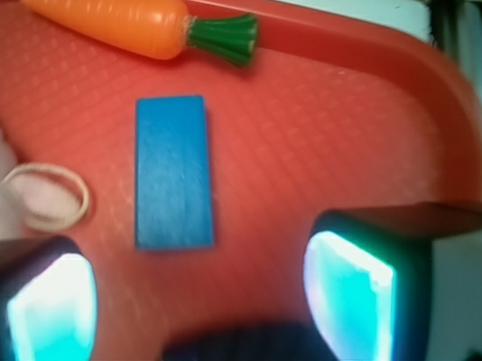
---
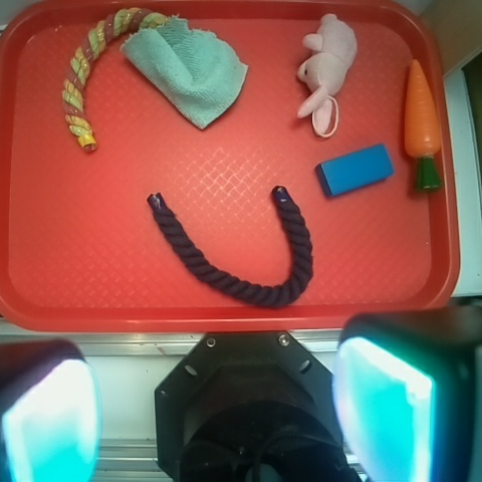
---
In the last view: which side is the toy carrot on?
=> right
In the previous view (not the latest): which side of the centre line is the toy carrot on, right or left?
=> left
